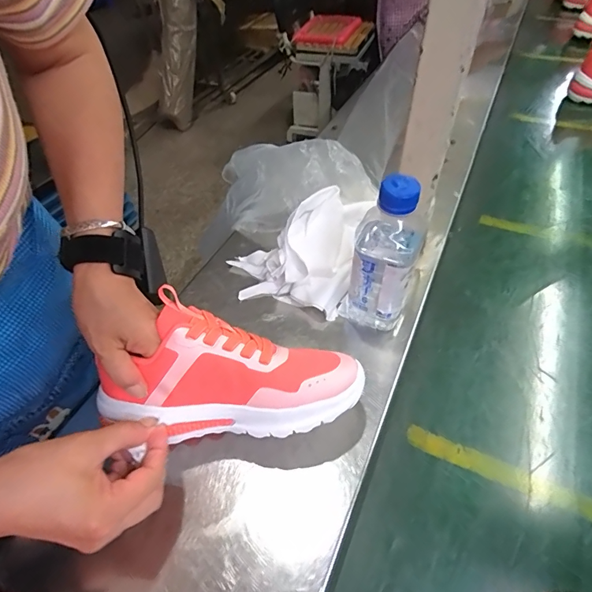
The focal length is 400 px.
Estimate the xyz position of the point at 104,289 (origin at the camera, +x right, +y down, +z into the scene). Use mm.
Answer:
(-144, -5, 294)

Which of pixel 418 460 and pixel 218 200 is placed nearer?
pixel 418 460

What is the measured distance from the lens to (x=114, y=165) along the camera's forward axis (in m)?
0.316

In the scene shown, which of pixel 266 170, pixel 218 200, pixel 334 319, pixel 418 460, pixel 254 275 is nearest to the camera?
pixel 418 460

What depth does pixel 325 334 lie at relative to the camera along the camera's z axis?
0.438m

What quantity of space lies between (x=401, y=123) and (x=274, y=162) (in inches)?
6.54

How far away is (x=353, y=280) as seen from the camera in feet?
1.286

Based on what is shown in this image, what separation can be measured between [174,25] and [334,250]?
2.062m

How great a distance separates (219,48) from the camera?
2.192 metres

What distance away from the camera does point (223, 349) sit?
30.2 cm

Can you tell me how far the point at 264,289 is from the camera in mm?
463

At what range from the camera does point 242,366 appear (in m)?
0.301

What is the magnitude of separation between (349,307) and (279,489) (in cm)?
18.9

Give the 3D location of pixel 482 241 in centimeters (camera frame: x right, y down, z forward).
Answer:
(25.6, -7.5, 55.7)

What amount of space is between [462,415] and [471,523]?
94 millimetres

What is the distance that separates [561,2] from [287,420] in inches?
57.77

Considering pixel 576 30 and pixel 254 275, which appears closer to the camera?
pixel 254 275

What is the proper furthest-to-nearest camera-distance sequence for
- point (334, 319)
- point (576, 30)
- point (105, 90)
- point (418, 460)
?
point (576, 30) → point (334, 319) → point (418, 460) → point (105, 90)

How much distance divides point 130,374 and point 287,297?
207mm

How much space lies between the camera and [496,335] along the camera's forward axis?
0.438 m

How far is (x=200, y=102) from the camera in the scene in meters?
2.284

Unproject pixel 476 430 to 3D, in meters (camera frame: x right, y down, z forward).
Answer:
(0.169, 0.126, 0.381)

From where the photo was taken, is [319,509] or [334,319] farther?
[334,319]
